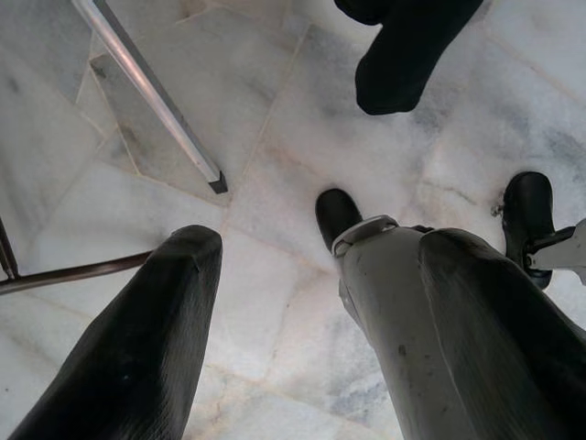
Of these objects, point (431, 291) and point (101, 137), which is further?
point (101, 137)

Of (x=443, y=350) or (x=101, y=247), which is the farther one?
(x=101, y=247)

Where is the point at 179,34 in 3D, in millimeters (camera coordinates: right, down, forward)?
(-180, -292, 585)

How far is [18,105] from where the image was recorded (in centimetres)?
60.7

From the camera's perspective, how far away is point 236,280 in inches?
24.68

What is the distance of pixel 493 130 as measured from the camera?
1.917 ft

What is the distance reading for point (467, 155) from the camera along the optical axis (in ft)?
1.934

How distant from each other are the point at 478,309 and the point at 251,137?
558 millimetres

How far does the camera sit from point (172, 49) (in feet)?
1.927

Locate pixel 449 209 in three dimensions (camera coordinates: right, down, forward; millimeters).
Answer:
(254, -14, 600)

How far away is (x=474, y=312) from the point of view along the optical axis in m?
0.071

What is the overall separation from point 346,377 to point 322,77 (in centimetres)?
50.3

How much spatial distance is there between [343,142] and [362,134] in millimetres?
32

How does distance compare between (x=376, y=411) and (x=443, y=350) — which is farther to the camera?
(x=376, y=411)

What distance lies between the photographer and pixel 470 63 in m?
0.574

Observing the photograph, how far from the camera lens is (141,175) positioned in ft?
1.998

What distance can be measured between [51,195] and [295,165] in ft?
1.356

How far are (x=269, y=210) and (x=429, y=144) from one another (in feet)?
0.917

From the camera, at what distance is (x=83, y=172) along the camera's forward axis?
613 mm

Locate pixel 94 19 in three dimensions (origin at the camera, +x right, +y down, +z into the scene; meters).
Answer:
(-0.167, -0.167, 0.311)

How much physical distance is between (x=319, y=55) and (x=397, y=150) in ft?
0.641
